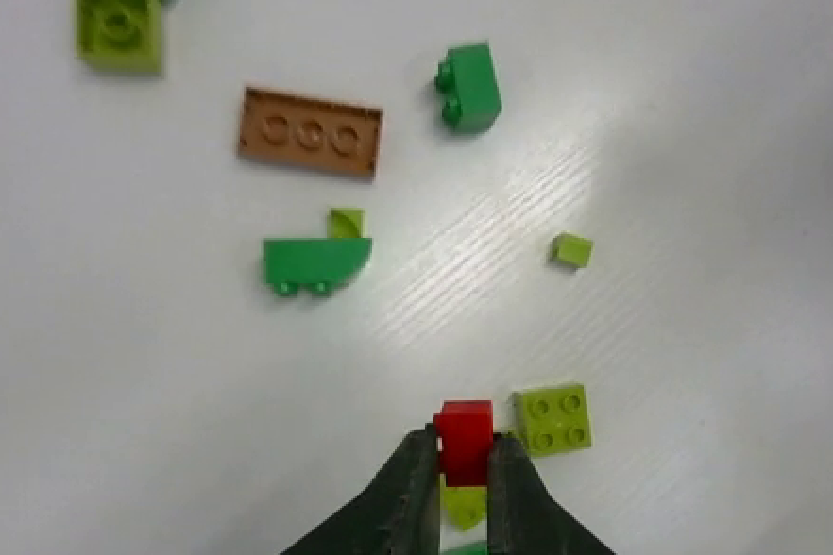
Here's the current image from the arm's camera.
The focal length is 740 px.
Scrolling through this picture from its upper end, which of the yellow-green lego near (465, 504) or the green brick near (554, 414) do you come across first?
(A) the yellow-green lego (B) the green brick
=> (B) the green brick
Compared with the red lego near (465, 423), does the yellow-green lego near (465, 504) need the focus ring turned more toward minimum focus?
(A) yes (B) no
=> (B) no
After exchanging the positions of the red lego near (465, 423) and the yellow-green lego near (465, 504), would the camera see the yellow-green lego near (465, 504) as the more distant of the two?
(A) no (B) yes
=> (A) no
